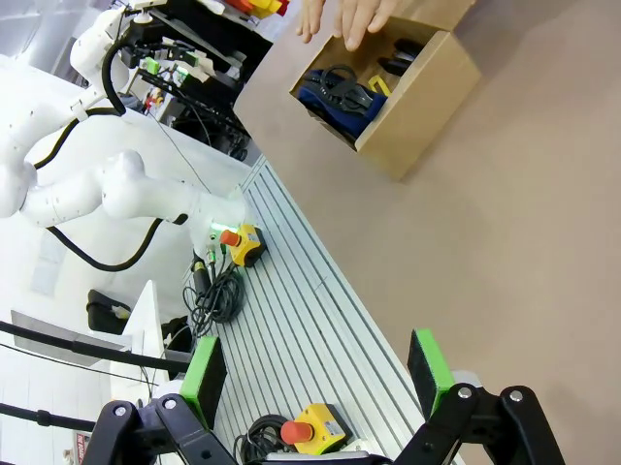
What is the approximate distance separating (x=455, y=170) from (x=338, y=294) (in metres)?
0.340

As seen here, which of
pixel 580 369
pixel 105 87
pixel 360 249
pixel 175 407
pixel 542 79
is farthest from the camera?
pixel 105 87

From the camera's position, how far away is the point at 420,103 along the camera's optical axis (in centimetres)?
35.8

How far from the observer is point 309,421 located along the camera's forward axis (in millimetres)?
519

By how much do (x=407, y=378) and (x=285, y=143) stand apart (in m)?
0.476

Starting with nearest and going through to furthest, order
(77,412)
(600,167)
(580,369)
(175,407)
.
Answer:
1. (175,407)
2. (580,369)
3. (600,167)
4. (77,412)

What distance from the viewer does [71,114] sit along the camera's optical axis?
2.257 feet

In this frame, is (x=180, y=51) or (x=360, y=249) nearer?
(x=360, y=249)

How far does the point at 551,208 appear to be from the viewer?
0.919 feet

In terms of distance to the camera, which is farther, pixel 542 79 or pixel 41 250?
pixel 41 250

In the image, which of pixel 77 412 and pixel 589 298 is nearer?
pixel 589 298

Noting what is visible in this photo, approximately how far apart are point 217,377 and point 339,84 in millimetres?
355

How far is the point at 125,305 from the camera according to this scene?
2.206 m

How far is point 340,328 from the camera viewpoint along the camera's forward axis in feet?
2.007

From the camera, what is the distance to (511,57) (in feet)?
1.129

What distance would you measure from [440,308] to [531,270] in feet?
0.336

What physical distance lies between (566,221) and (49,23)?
16.411ft

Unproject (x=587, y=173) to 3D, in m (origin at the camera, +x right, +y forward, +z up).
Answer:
(0.262, 0.256, 0.063)

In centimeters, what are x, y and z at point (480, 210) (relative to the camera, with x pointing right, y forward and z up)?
(17.7, 33.8, 3.1)

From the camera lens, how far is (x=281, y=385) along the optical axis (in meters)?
0.675

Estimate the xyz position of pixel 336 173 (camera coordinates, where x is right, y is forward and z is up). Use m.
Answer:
(0.039, 0.529, 0.102)

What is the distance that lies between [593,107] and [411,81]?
20.2 cm

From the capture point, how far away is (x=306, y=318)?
68.4 cm
